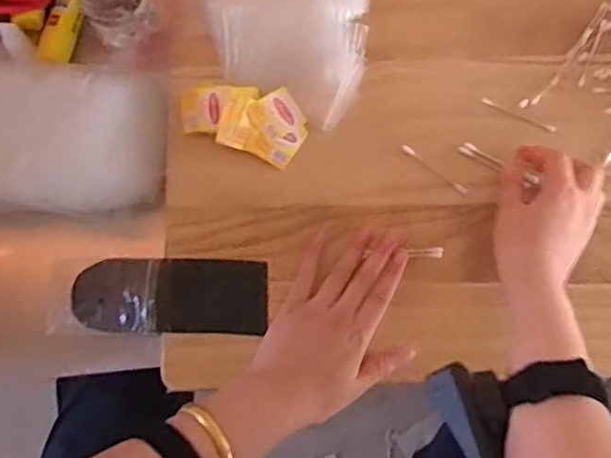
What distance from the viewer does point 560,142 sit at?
0.575m

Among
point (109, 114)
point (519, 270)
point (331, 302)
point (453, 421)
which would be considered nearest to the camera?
point (453, 421)

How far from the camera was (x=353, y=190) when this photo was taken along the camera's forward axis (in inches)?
22.65

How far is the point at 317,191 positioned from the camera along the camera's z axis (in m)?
0.577

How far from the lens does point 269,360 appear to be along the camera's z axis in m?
0.519

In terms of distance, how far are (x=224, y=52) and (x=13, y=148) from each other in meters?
0.201

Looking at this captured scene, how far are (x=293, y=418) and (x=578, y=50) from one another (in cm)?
41.5

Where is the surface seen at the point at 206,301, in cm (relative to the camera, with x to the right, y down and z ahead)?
(-8.3, 6.1, 56.0)

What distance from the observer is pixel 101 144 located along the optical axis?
1.975 ft

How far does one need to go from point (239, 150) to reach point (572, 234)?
28.6cm

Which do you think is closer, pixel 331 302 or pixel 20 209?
pixel 331 302

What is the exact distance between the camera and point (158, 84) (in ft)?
1.991

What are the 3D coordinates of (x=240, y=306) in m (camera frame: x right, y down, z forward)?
(-0.054, 0.065, 0.557)

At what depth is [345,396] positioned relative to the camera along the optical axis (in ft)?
1.683

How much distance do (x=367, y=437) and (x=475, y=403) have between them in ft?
2.118

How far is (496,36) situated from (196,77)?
281 mm

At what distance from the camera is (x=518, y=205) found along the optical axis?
499mm

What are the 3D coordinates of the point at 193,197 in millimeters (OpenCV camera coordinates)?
(-98, -28, 579)

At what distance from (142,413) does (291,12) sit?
369mm

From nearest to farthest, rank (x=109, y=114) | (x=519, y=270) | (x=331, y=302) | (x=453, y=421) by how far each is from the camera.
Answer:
1. (x=453, y=421)
2. (x=519, y=270)
3. (x=331, y=302)
4. (x=109, y=114)

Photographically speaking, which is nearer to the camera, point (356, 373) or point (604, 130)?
point (356, 373)

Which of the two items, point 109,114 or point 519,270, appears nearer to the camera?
point 519,270

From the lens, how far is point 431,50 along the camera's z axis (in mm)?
598
